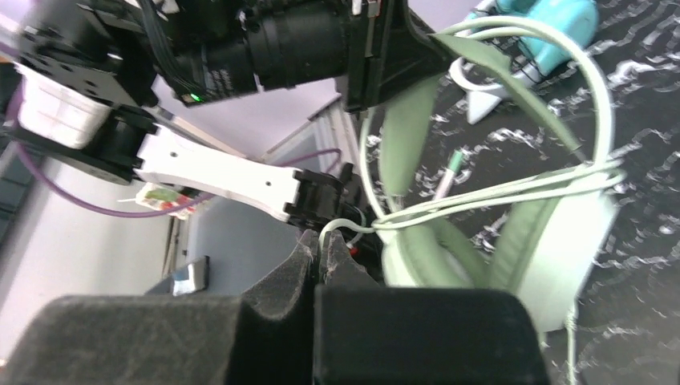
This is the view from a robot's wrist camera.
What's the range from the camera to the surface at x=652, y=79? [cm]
38.7 cm

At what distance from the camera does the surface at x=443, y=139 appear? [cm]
53.1 cm

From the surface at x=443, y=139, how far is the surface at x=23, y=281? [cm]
222.1 cm

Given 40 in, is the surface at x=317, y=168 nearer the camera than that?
yes

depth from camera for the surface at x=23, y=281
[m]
1.756 m

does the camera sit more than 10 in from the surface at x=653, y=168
yes

